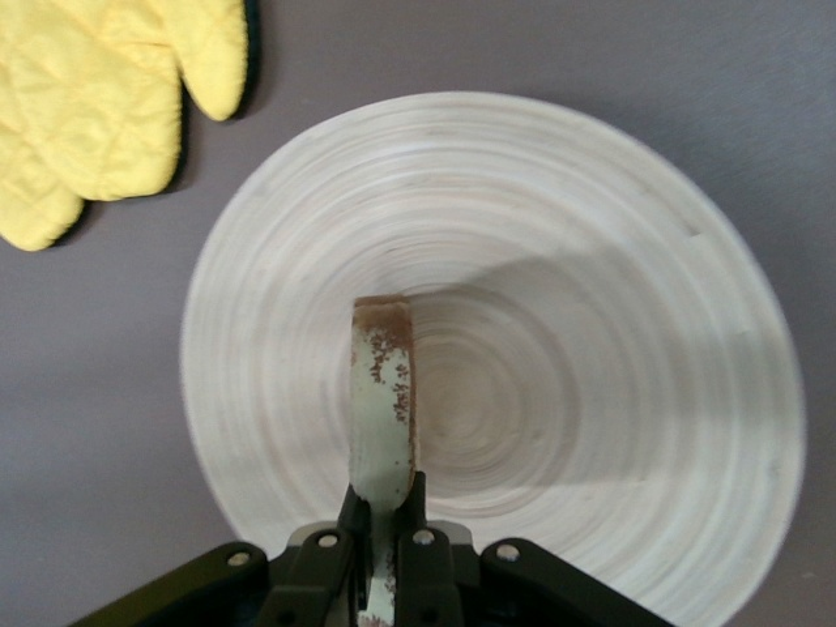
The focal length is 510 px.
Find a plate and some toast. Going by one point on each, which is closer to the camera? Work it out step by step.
Plate: pixel (587, 328), depth ≈ 23.4 cm
Toast: pixel (382, 393), depth ≈ 13.2 cm
Depths: 13.2 < 23.4
Closer to the camera: toast
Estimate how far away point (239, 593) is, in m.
0.104
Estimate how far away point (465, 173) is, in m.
0.225
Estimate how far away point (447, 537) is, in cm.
12.0
